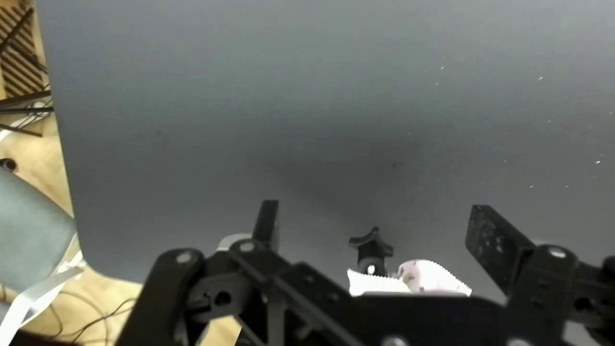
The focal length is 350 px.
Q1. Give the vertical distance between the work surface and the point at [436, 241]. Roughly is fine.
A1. About 0 mm.

